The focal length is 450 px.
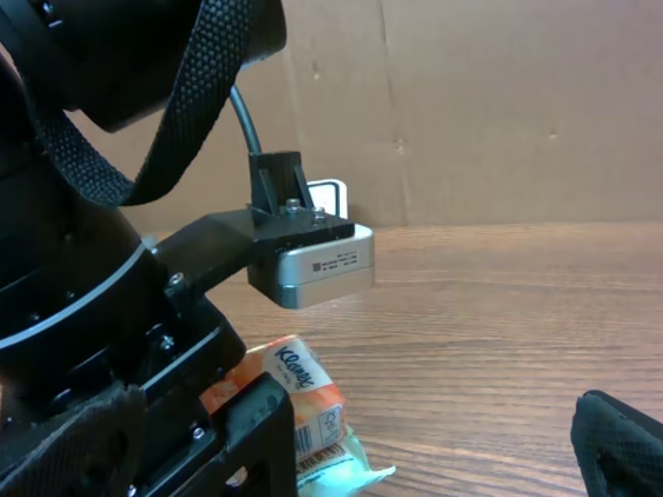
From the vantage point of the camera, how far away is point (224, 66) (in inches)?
3.93

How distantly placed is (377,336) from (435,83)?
323 mm

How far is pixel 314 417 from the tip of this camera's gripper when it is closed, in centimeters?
9.9

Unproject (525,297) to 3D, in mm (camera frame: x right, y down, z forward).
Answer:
(194, 49, 435)

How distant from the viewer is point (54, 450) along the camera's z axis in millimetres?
72

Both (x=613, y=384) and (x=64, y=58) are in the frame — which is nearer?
(x=64, y=58)

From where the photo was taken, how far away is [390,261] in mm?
557

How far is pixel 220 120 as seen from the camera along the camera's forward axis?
2.250 feet

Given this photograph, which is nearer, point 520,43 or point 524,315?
point 524,315

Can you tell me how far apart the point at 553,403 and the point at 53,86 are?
1.113 feet

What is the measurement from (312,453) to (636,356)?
0.940ft

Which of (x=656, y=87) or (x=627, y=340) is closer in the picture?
(x=627, y=340)

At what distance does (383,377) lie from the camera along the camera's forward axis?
0.373 meters

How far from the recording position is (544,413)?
0.307 meters

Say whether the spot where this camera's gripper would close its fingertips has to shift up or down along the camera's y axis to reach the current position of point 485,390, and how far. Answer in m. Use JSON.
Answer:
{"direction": "down", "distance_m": 0.075}

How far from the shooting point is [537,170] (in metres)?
0.547

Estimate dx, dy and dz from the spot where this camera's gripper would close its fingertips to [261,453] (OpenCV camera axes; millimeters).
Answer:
(-27, 26, 40)

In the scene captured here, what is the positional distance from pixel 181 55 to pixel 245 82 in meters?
0.568

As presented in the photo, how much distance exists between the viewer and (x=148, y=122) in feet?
2.424

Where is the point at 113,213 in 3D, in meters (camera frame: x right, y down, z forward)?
(-0.065, -0.011, 0.138)

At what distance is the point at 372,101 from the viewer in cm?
58.5

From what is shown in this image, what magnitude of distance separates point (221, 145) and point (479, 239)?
16.29 inches

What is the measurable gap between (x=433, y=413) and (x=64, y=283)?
0.276 metres

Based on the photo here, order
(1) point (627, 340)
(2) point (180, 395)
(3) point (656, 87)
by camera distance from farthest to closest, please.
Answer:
1. (3) point (656, 87)
2. (1) point (627, 340)
3. (2) point (180, 395)

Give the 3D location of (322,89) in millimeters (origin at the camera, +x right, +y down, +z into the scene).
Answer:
(-11, -214, 602)

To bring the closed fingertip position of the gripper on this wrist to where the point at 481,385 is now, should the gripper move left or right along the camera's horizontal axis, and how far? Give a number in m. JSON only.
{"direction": "right", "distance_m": 0.111}

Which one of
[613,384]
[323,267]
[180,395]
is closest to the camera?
[180,395]
